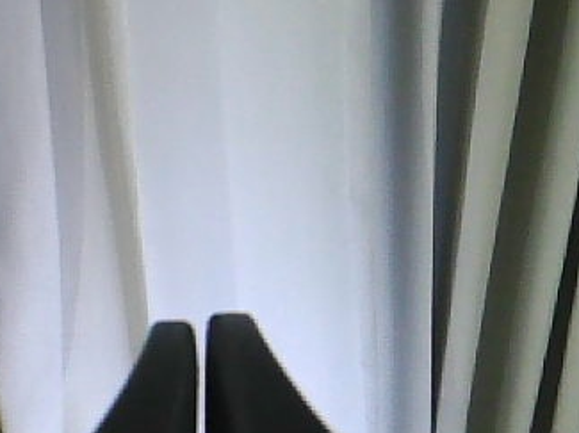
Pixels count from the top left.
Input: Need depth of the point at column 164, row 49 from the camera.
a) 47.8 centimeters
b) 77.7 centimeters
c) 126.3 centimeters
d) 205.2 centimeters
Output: b
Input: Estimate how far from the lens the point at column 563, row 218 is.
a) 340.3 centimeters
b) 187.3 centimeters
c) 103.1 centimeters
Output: c
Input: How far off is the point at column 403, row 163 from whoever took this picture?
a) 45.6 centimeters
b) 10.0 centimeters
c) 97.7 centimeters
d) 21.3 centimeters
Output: c
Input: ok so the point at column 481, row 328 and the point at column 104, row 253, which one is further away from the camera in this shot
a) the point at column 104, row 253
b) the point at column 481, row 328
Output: b
